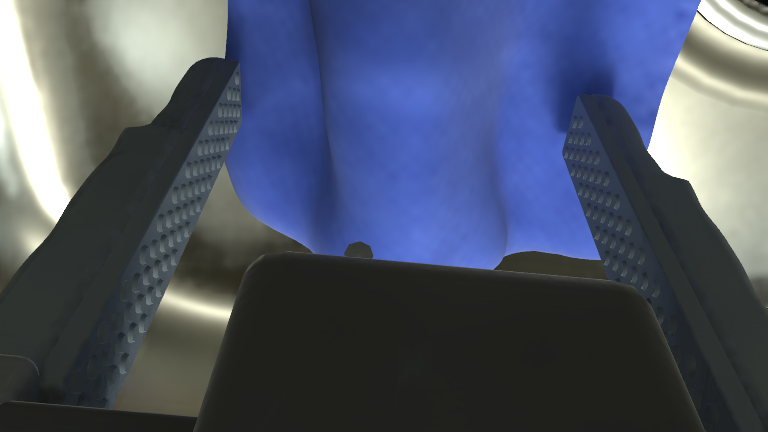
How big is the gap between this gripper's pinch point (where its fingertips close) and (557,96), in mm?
38

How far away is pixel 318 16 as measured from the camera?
133 millimetres

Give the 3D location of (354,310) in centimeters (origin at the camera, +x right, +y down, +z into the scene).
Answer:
(-0.2, 0.6, 4.6)

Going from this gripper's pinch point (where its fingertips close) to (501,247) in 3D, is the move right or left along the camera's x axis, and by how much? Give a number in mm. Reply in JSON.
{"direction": "right", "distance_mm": 25}

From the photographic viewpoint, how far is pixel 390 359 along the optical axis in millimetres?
43

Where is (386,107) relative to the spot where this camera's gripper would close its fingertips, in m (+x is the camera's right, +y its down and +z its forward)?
(-0.005, 0.005, -0.030)

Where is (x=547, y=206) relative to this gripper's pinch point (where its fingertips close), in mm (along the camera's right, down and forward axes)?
(40, 24, 19)

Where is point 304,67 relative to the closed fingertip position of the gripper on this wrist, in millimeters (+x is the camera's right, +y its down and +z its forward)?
(-25, -10, 0)

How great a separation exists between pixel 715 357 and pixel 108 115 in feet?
0.535

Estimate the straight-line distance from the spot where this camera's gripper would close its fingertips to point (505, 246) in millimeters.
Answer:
46

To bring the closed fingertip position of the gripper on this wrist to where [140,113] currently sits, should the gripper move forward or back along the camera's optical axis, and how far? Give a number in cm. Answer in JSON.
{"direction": "forward", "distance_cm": 2.2}

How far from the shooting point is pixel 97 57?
0.587 feet

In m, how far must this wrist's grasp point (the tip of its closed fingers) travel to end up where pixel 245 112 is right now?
0.042

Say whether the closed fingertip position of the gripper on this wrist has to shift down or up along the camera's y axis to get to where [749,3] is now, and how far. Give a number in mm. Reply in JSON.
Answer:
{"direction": "up", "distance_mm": 27}

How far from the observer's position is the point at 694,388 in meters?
0.094

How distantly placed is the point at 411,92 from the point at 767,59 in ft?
0.352

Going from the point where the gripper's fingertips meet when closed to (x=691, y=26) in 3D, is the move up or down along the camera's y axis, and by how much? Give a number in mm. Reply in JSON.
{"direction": "up", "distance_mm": 22}

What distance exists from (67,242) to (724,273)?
0.332 ft

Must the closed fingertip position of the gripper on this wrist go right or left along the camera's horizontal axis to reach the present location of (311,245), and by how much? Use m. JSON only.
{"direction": "left", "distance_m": 0.024}

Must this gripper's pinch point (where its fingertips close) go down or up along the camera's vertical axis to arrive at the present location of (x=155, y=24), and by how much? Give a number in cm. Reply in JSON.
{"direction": "up", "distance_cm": 2.3}
